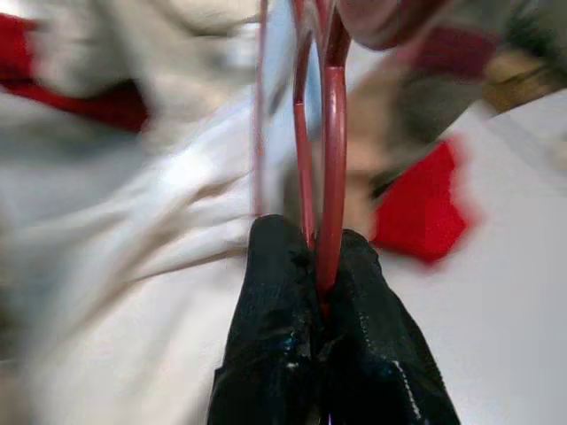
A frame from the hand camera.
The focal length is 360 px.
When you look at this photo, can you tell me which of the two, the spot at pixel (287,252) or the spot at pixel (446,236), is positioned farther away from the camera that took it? spot at pixel (446,236)
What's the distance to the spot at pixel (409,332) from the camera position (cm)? 6.1
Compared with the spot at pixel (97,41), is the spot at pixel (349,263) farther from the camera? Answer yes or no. no
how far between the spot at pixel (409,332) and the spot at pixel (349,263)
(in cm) 1.7
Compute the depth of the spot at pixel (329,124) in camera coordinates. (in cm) 6.7
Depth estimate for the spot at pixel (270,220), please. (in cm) 8.4
